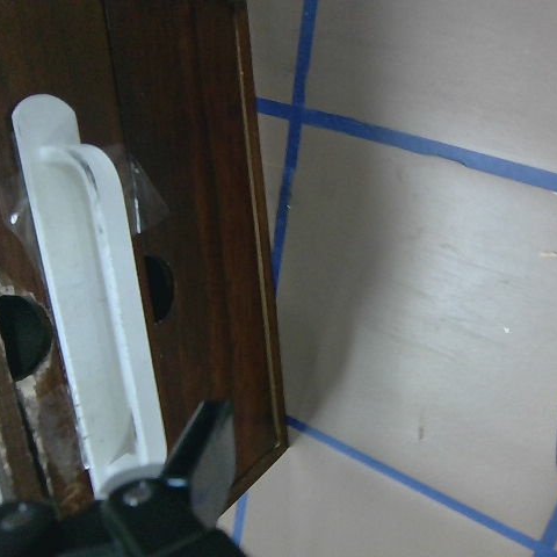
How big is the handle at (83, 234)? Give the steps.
Physical span ≈ 18.3 cm
Opposite edges: (54, 98), (133, 467)
Apparent span = √((133 - 54)² + (467 - 98)²) = 377 px
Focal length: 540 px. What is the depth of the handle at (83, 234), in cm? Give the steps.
Depth = focal length · physical span / apparent span = 540 · 18.3 / 377 = 26.2 cm
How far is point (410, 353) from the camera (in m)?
0.368
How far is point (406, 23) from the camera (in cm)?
30.8
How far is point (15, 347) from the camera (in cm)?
23.7
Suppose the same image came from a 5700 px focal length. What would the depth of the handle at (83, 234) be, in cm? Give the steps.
Depth = focal length · physical span / apparent span = 5700 · 18.3 / 377 = 276.7 cm
